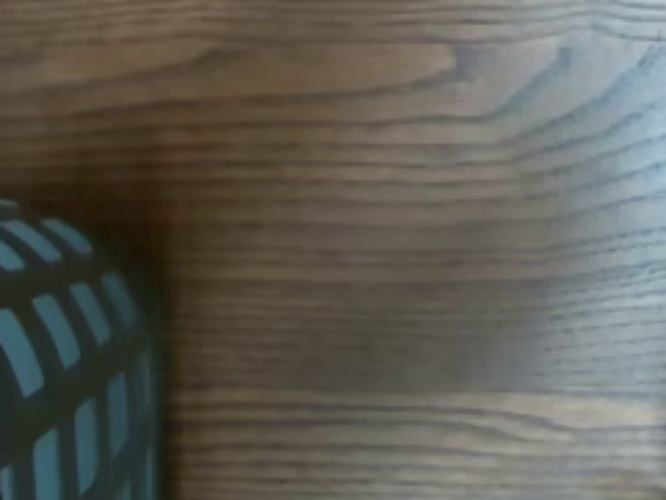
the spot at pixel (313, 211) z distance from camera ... 0.322 metres
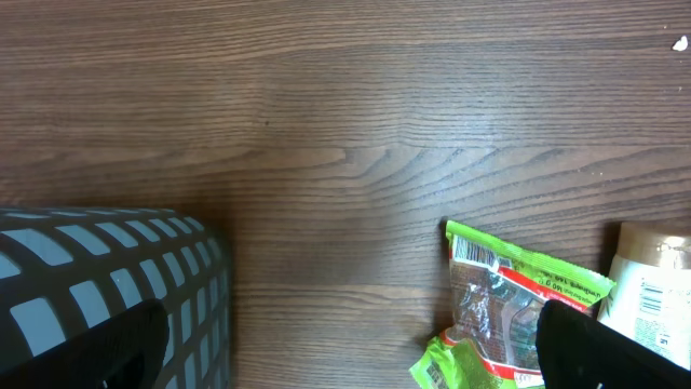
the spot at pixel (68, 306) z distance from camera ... 0.127 metres
